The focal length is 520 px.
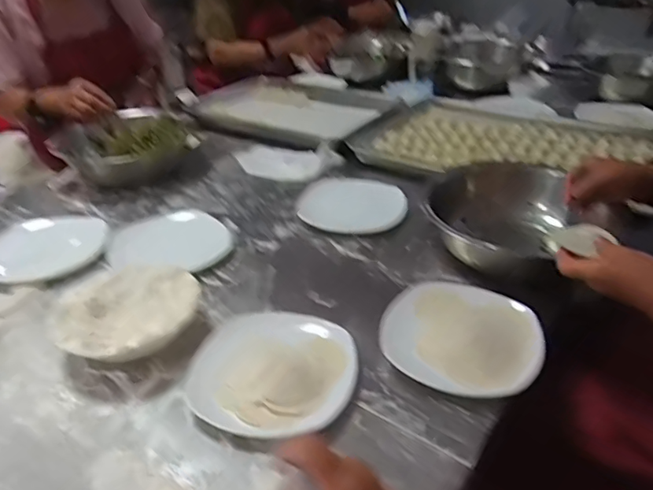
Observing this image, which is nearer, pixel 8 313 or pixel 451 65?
pixel 8 313

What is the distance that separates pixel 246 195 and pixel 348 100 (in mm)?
607

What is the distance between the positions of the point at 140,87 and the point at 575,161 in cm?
107.5

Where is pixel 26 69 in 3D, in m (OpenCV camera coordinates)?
(-0.723, -0.422, 1.246)

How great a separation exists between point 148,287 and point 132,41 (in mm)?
942

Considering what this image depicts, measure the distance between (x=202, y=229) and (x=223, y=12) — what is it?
1139mm

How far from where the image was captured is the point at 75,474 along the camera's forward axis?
1.639 feet

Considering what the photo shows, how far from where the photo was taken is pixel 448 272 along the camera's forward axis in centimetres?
75.3

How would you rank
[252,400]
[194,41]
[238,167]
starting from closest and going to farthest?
[252,400] < [238,167] < [194,41]

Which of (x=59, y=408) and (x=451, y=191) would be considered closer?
(x=59, y=408)

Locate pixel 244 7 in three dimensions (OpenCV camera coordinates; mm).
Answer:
(-271, -783, 1708)

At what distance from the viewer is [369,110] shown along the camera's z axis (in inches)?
56.58

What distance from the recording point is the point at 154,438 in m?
0.531

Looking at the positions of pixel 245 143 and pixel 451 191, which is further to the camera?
pixel 245 143

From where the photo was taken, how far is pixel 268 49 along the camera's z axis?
1.650 m

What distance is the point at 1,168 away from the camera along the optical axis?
137.5cm

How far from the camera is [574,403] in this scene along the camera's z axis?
0.654m

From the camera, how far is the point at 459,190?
0.825 meters

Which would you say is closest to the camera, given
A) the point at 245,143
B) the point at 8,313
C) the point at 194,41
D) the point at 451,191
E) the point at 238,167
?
the point at 8,313

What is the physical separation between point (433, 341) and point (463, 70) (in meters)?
1.148

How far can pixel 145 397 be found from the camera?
0.577 meters

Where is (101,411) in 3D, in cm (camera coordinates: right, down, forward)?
(-24.6, 18.2, 56.6)

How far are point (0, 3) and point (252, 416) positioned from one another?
118.5 cm
